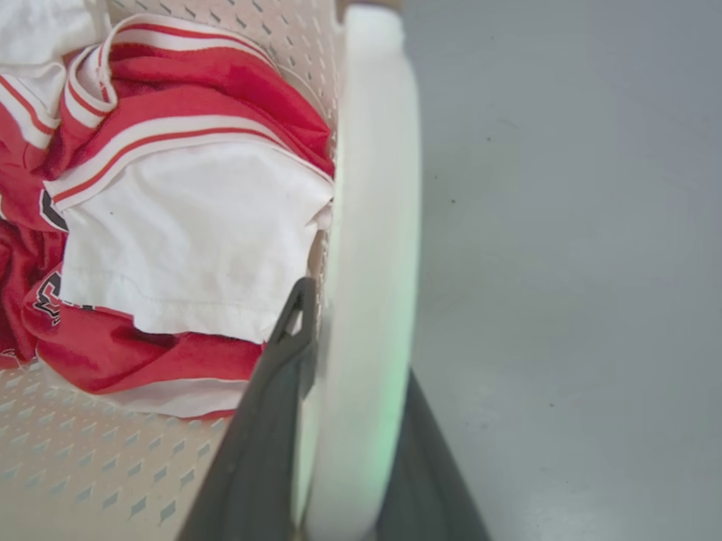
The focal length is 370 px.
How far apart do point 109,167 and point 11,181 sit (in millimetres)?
73

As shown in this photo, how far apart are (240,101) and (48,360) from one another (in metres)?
0.19

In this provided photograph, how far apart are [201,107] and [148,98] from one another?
31 millimetres

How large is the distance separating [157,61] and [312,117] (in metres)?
0.09

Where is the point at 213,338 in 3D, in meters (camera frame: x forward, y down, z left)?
(0.209, 0.039, 0.085)

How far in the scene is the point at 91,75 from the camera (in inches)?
7.36

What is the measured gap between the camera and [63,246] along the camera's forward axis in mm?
222

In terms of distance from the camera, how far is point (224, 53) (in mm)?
197

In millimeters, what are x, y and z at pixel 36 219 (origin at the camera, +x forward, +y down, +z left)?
(205, -31, 196)

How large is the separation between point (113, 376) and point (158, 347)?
29 mm

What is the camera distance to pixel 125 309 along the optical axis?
0.20 metres

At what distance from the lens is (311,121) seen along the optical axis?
0.22 m

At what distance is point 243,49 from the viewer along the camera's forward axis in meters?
0.20

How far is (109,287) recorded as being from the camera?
0.654ft

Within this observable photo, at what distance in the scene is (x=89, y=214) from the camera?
0.20m

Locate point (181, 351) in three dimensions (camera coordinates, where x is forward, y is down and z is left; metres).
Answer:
(0.207, 0.047, 0.104)

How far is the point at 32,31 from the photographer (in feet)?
0.58
